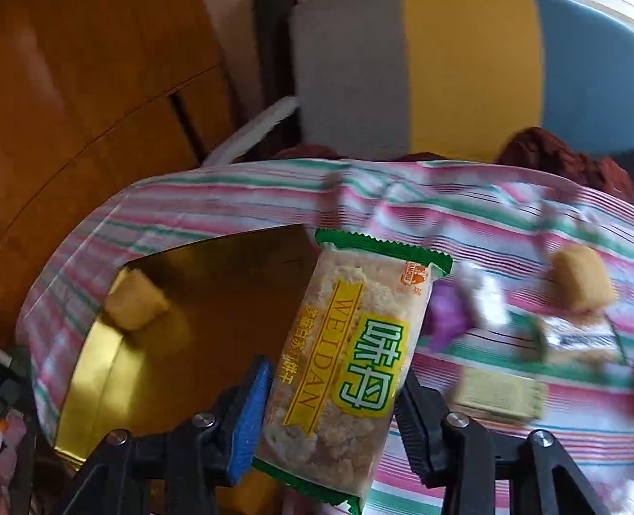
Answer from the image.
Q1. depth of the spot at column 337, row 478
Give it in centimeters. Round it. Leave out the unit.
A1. 8

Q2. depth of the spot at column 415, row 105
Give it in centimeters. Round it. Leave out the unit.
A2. 76

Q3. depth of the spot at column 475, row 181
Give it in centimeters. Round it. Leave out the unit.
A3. 40

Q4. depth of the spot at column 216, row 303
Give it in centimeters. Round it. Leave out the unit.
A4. 33

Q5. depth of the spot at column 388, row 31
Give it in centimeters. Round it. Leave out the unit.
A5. 66

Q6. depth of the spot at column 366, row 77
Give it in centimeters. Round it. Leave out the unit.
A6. 78

